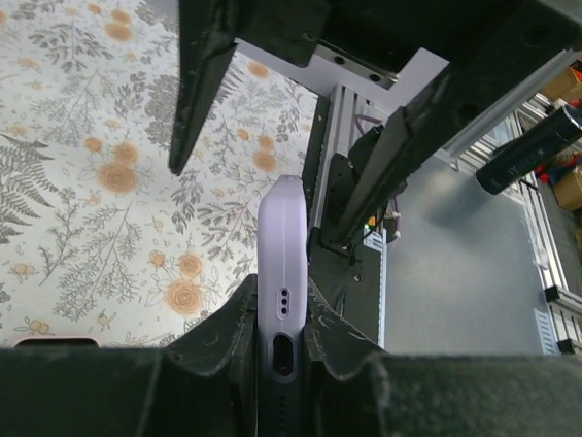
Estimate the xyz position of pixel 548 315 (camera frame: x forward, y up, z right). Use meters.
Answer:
(0.746, -0.182, 0.481)

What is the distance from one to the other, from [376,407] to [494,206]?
93.3cm

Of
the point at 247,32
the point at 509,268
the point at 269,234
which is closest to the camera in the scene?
the point at 269,234

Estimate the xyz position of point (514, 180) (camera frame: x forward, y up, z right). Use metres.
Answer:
(0.850, 0.079, 0.469)

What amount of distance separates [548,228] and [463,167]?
257 millimetres

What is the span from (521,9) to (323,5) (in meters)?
0.074

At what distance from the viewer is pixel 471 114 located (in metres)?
0.153

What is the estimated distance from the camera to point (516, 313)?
2.315ft

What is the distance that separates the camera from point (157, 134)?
0.555 meters

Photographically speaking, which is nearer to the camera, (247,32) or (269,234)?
(269,234)

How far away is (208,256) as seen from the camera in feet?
1.612

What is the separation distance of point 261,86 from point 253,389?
682 millimetres

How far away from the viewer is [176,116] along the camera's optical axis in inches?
6.65

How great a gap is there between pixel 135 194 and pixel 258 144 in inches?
8.64

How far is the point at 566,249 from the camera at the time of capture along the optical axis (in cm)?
261.8

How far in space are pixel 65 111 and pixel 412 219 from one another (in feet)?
1.832

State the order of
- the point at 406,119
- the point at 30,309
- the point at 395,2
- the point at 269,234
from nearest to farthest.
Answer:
the point at 269,234 < the point at 395,2 < the point at 406,119 < the point at 30,309

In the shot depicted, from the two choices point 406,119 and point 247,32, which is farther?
point 247,32

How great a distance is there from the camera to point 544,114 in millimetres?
1253

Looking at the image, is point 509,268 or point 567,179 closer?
point 509,268

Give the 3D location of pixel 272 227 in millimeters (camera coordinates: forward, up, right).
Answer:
(98, -2, -5)

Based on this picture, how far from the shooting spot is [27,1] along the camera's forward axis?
0.576 m

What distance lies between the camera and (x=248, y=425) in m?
0.083
